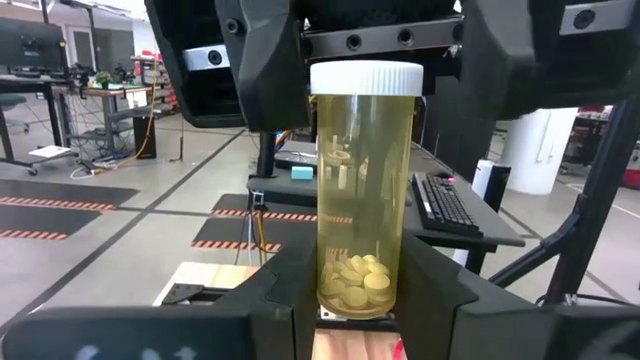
Query: What vertical correction in the tool frame aligns the tool tip with the upright yellow bottle at (364,190) in centimeters? No need to be exact.
Result: up: 3
